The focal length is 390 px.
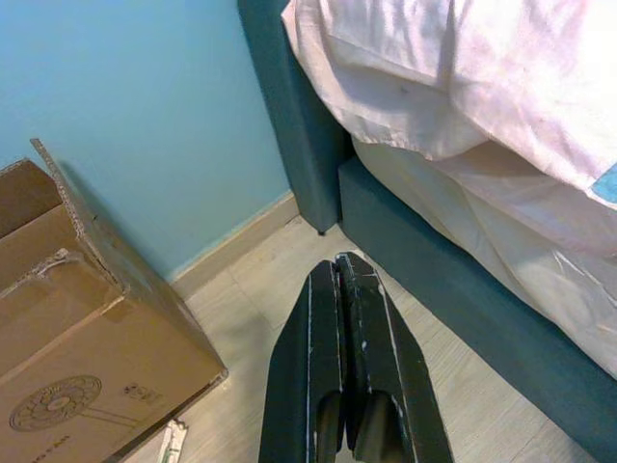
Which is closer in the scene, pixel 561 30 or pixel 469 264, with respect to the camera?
pixel 561 30

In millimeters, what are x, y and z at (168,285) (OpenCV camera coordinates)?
(-265, 101, 746)

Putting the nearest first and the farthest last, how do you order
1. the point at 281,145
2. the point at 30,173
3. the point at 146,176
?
the point at 30,173, the point at 146,176, the point at 281,145

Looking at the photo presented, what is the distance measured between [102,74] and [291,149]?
0.302 meters

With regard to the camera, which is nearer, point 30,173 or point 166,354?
point 30,173

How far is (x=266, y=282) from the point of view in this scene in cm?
80.3

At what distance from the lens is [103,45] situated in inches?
17.65

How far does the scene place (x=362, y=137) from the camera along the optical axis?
0.453 metres

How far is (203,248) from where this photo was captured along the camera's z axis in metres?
0.771

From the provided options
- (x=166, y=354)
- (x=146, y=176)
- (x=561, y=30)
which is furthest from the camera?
(x=146, y=176)

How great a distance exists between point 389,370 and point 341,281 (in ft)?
0.089

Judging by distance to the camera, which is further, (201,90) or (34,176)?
(201,90)

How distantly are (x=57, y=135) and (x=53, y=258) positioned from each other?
0.746 ft

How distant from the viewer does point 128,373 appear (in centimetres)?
48.9

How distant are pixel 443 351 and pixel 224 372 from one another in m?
0.377

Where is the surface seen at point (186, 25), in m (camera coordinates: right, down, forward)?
(-0.152, -0.253, 0.490)

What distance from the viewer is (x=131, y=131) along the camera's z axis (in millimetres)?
528

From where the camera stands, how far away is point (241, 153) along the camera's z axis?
68.2 cm

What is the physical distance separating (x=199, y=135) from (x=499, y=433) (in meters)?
0.628

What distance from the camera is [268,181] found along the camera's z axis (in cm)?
77.8

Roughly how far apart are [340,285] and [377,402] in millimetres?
29

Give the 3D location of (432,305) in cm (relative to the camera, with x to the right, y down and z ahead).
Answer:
(20.9, 12.6, 68.2)

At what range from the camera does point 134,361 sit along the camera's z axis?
478mm
